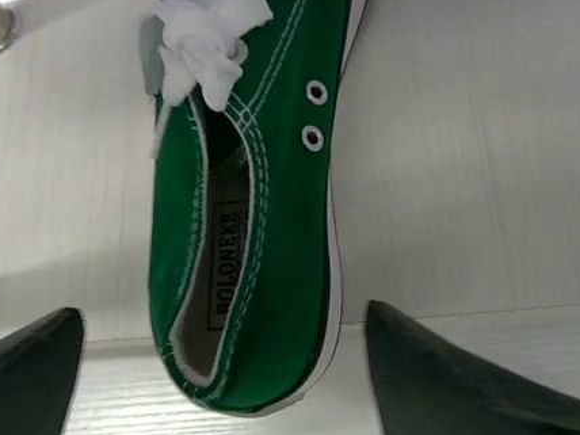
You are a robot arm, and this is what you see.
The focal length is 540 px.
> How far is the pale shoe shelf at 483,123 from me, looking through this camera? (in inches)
8.2
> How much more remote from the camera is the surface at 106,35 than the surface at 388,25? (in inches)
1.5
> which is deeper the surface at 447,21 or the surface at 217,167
surface at 447,21
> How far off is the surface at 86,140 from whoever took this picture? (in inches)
9.9
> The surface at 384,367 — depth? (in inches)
5.3
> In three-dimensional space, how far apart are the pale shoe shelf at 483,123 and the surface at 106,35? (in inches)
7.4
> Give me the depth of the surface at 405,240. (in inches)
7.9
